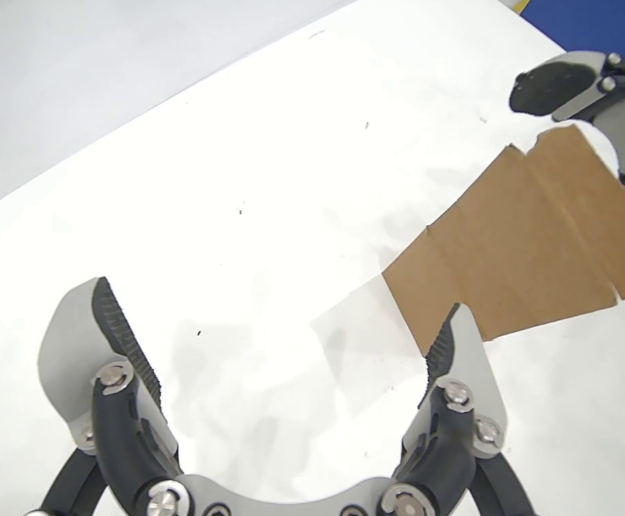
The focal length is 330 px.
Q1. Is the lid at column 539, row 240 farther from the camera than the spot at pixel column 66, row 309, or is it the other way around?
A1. the lid at column 539, row 240

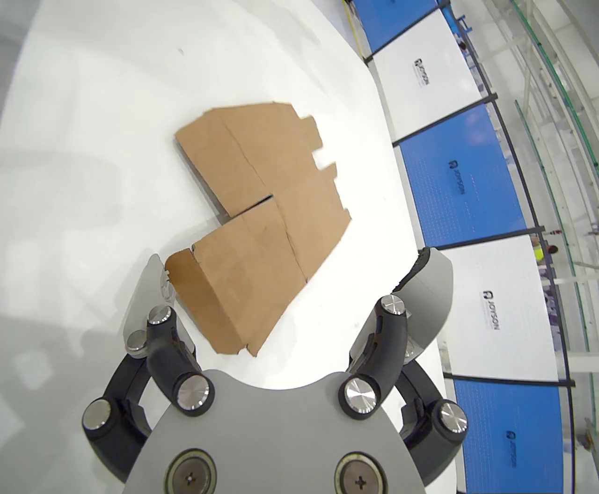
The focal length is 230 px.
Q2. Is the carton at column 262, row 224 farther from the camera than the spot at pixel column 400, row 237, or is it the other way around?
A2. the spot at pixel column 400, row 237

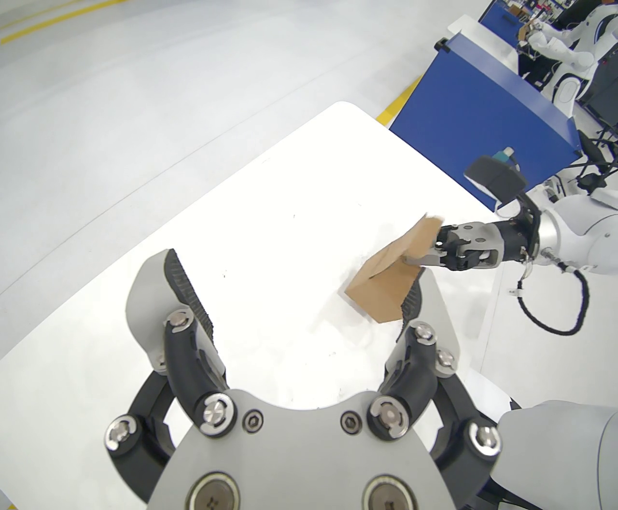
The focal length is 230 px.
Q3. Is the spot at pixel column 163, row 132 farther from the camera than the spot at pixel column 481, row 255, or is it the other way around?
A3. the spot at pixel column 163, row 132

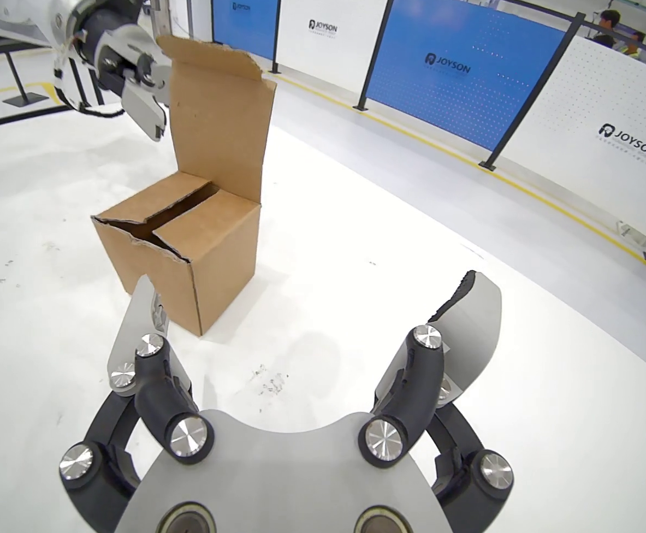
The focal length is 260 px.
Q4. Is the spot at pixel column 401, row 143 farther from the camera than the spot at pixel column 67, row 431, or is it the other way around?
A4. the spot at pixel column 401, row 143

